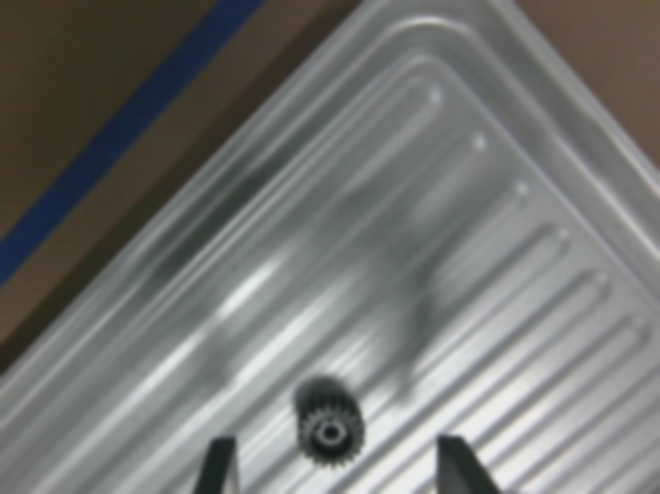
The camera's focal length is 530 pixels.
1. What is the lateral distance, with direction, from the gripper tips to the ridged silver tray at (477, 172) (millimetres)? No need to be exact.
right: 44 millimeters
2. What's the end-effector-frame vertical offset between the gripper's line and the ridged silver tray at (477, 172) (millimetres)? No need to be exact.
up: 88 millimeters
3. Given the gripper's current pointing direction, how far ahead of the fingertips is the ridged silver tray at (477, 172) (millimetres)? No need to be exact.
15 millimeters
